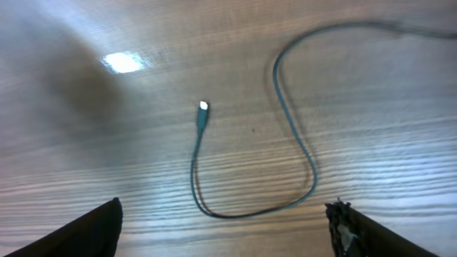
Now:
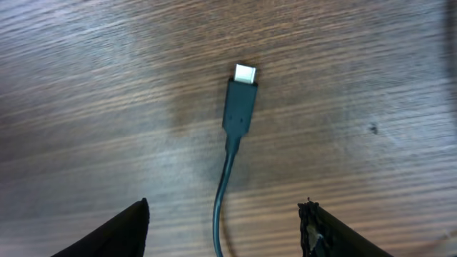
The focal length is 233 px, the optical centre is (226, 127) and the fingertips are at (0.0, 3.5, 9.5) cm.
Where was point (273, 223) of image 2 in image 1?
[218, 175]
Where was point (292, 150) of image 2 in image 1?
[224, 137]
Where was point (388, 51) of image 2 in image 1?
[252, 101]
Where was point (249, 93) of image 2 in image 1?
[205, 112]
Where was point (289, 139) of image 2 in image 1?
[222, 132]
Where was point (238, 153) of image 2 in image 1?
[202, 137]
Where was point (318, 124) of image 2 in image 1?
[233, 127]
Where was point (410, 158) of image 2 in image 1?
[271, 143]
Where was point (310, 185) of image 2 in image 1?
[233, 154]
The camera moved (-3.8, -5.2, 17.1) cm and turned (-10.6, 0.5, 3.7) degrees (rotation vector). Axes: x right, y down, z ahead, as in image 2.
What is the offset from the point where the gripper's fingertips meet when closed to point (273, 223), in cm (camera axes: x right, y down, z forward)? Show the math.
In image 1: (218, 175)
Lens distortion: small
Corrected for the turn = (218, 175) rotated by (10.6, -0.5, -3.7) degrees = (218, 132)
Disparity in y = 132 − 223 = -91 px
Pixels from centre = 132 − 127 = 5 px
Depth = (focal length × move down − pixels from centre × move ahead) / disparity = (233 × (-5.2) − 5 × 17.1) / (-91) = (-1211.6 − 85.5) / (-91) = -1297.1 / (-91) = 14.3 cm
Right of the camera = (x − centre x) × depth / focal length = (273 − 226) × 14.3 / 233 = 2.9 cm
Down from the camera = (y − centre y) × depth / focal length = (223 − 127) × 14.3 / 233 = 5.9 cm
Offset = (right, down, depth) − fingertips = (2.9, 5.9, 14.3) − (0.0, 3.5, 9.5) = (2.9, 2.4, 4.8) cm
Between the fingers? no
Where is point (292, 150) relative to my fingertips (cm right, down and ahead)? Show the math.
In image 1: (224, 137)
Lens distortion: small
Corrected for the turn = (224, 137) rotated by (10.6, -0.5, -3.7) degrees = (221, 94)
Disparity in x = 221 − 292 = -71 px
Pixels from centre = 221 − 226 = -5 px
Depth = (focal length × move right − pixels from centre × move ahead) / disparity = (233 × (-3.8) − (-5) × 17.1) / (-71) = (-885.4 − (-85.5)) / (-71) = -799.9 / (-71) = 11.3 cm
Right of the camera = (x − centre x) × depth / focal length = (292 − 226) × 11.3 / 233 = 3.2 cm
Down from the camera = (y − centre y) × depth / focal length = (150 − 127) × 11.3 / 233 = 1.1 cm
Offset = (right, down, depth) − fingertips = (3.2, 1.1, 11.3) − (0.0, 3.5, 9.5) = (3.2, -2.4, 1.8) cm
Between the fingers? no
